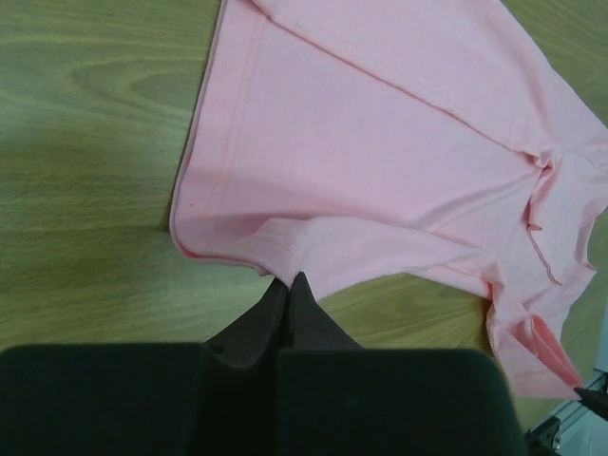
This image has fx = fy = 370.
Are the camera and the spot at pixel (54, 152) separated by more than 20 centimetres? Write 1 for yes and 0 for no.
0
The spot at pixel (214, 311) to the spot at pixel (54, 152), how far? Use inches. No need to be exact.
4 inches.
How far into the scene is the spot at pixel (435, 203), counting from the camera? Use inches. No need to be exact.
12 inches.
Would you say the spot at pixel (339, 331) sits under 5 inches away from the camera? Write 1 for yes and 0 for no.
1
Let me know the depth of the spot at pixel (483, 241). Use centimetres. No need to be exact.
37 centimetres.
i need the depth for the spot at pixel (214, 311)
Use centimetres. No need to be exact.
21 centimetres.
